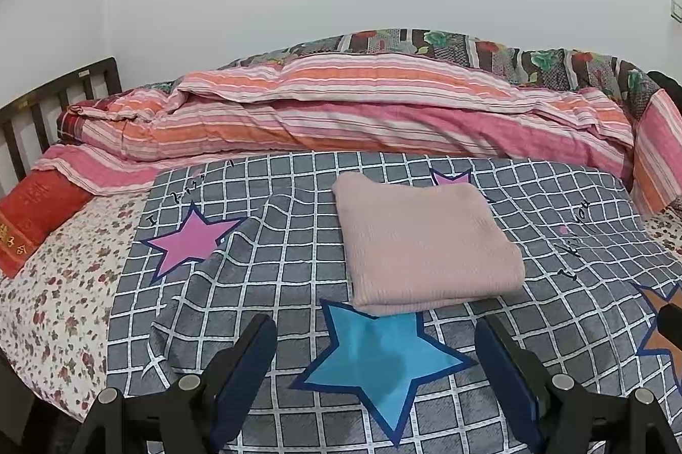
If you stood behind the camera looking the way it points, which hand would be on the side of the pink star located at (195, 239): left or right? left
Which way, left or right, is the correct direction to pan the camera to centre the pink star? left
